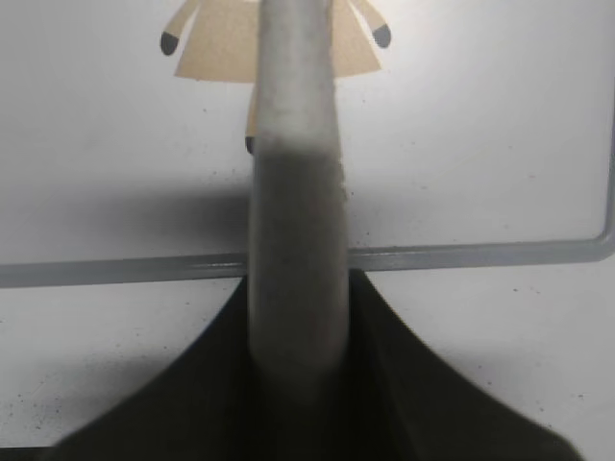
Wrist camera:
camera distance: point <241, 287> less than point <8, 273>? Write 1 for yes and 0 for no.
1
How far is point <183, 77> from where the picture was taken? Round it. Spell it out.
Fourteen centimetres
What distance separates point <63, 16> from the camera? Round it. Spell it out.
Fourteen centimetres
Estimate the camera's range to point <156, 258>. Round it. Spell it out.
Fifteen centimetres
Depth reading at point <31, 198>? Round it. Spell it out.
Fifteen centimetres
